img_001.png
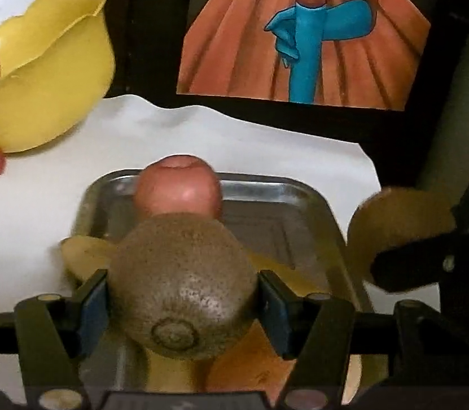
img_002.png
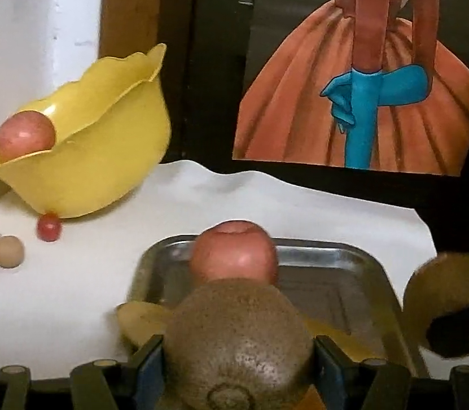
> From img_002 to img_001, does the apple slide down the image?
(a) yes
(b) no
(b)
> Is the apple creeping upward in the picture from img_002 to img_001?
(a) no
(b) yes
(b)
